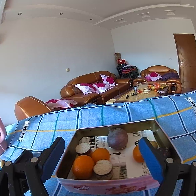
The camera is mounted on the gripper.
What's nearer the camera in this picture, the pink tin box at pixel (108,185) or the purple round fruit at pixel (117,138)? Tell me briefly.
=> Going with the pink tin box.
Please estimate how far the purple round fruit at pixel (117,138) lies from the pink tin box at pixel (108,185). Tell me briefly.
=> They're about 0.106 m apart.
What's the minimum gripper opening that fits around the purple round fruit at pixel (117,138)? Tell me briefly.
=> I'd put it at 0.046 m.
